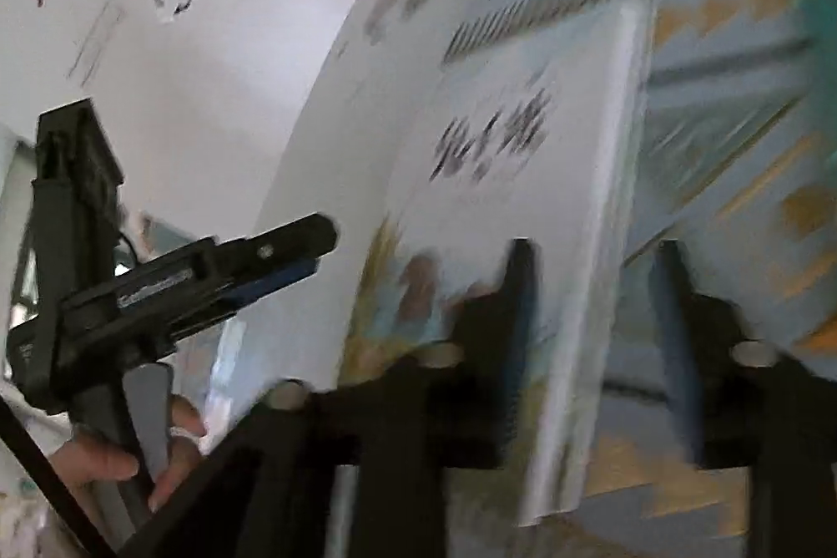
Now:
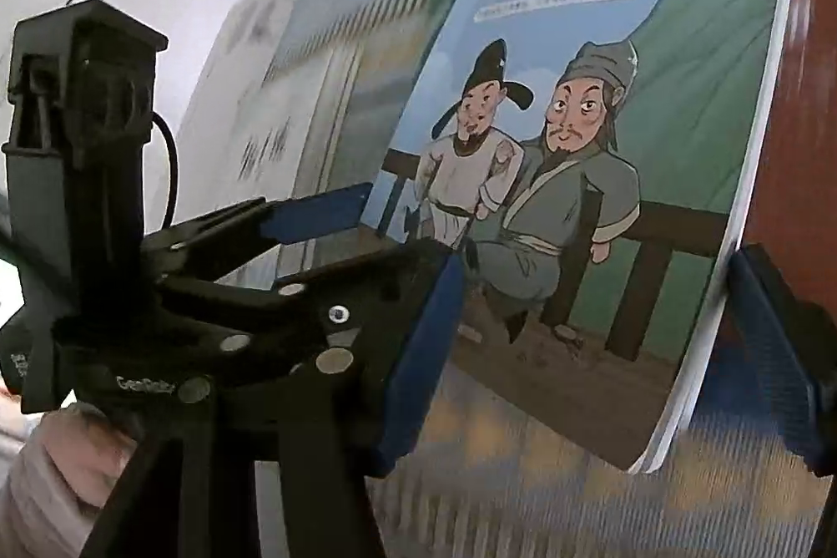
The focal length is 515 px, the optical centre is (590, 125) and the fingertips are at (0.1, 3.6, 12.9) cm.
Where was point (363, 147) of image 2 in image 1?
[696, 127]
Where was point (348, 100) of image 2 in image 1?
[650, 68]
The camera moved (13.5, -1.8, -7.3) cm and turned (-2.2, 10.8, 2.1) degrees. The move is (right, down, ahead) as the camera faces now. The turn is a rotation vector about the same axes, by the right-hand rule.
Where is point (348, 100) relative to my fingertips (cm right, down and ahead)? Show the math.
Same point in image 1: (650, 68)
Lens distortion: too large to triangulate
Depth by eye ~ 30.7 cm
Right of the camera ~ -15.7 cm
Down from the camera ~ -1.6 cm
Offset = (right, down, depth) - fingertips = (-15.7, -1.6, 30.7) - (0.1, 3.6, 12.9) = (-15.8, -5.2, 17.8) cm
If I closed now, would that point be between the fingertips? no
